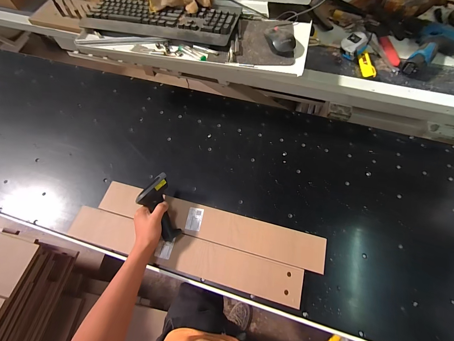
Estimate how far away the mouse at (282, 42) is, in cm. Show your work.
Edge pixels: (265, 38), (295, 38)
Real span ≈ 7.8 cm
Span in the image = 295 - 265 = 30 px
Focal length ≈ 230 px
Distance from the camera = focal length × real span / span in the image = 230 × 7.8 / 30 = 59.8 cm
